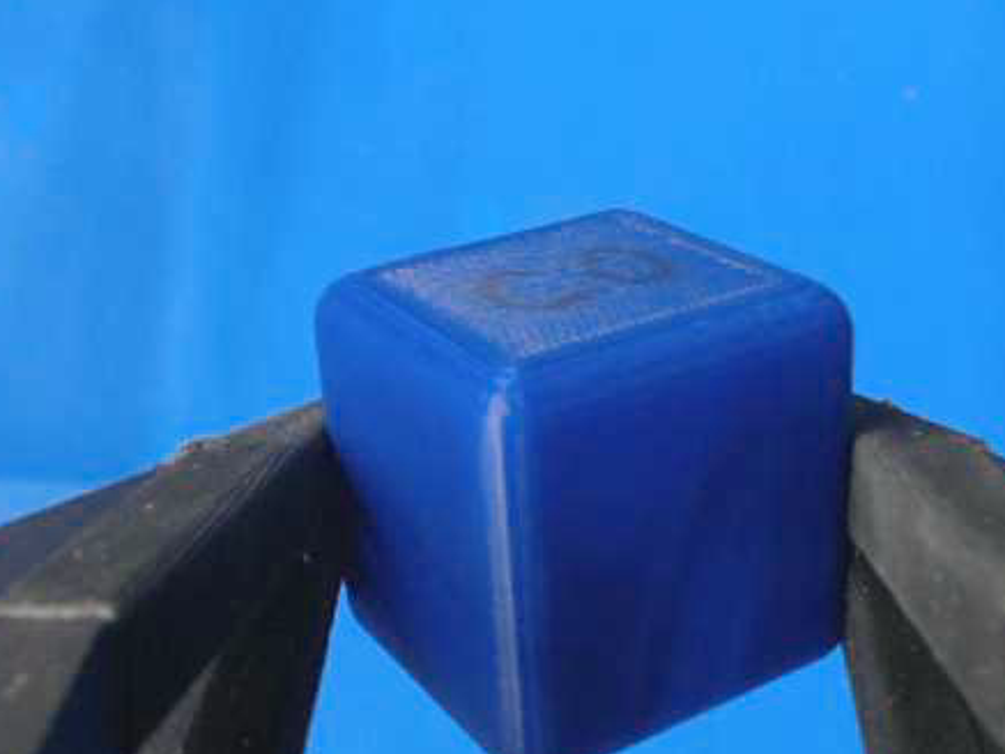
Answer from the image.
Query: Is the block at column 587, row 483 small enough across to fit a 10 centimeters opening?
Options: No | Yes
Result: Yes
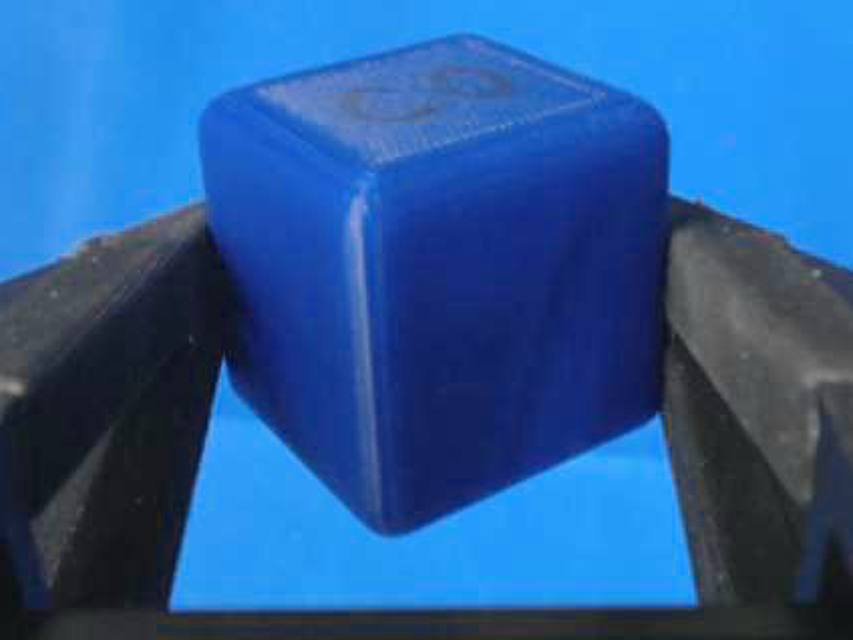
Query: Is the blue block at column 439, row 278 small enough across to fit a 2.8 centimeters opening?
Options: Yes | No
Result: No
